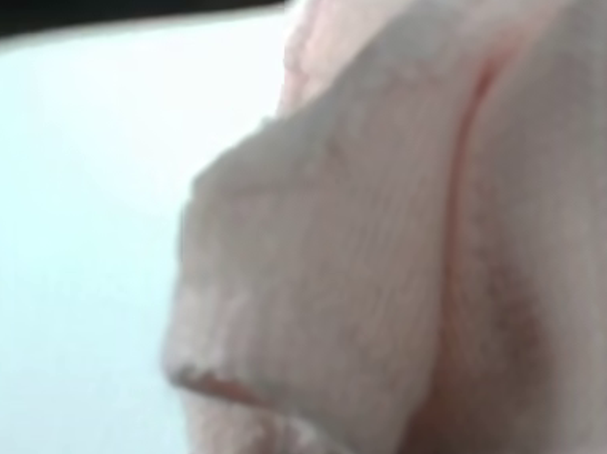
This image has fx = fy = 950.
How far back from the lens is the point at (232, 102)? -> Approximately 23.0cm.
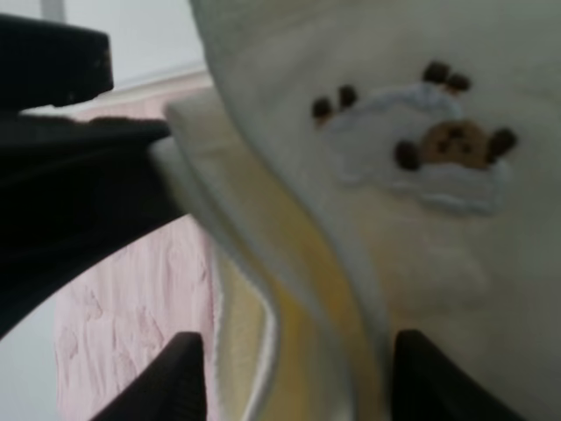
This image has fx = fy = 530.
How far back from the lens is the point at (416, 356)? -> Approximately 10.2cm.
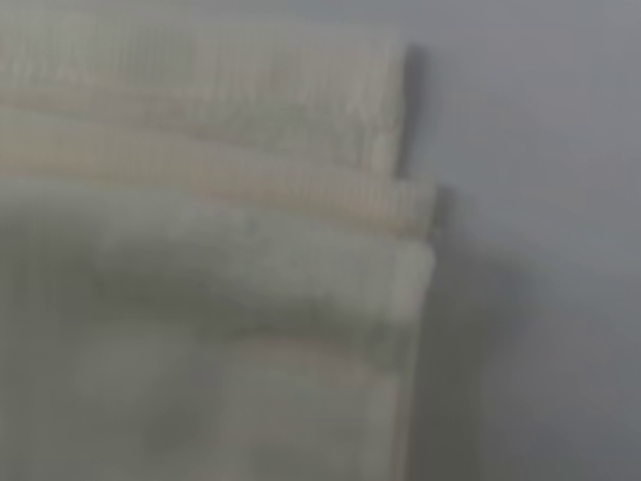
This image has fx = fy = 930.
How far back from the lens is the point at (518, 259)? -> Approximately 17.9cm.
